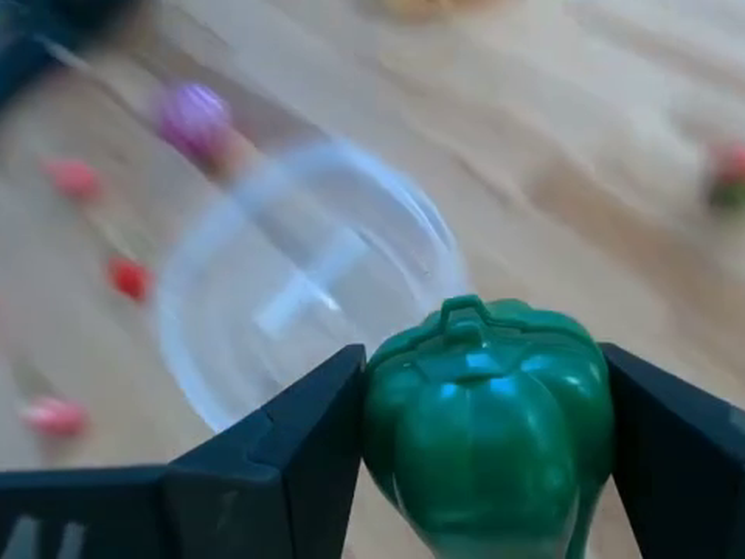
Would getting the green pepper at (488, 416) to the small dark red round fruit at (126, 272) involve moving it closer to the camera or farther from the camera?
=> farther
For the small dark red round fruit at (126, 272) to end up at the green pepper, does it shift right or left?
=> right
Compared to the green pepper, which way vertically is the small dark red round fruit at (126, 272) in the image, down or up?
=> up
